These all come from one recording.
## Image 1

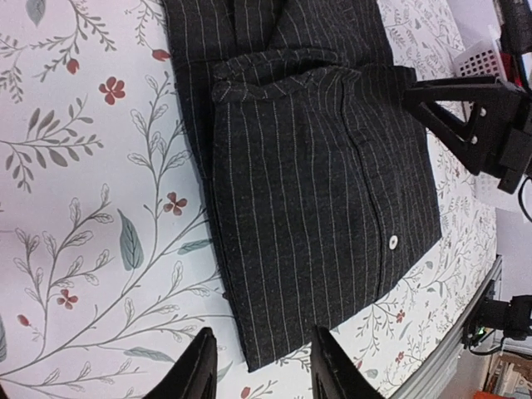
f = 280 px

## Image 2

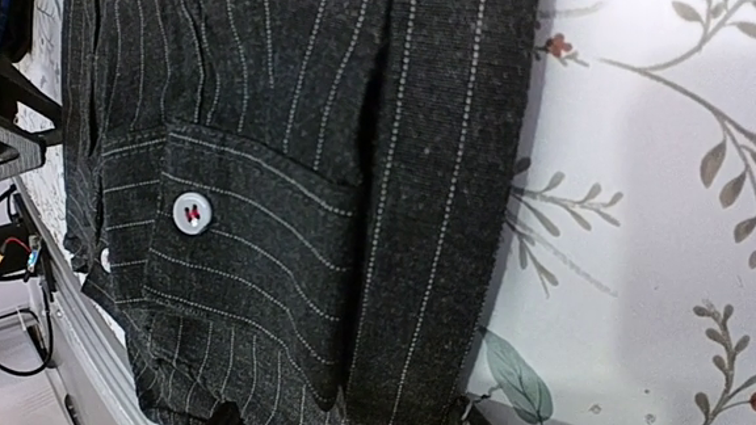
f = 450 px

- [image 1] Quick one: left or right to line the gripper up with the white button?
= right
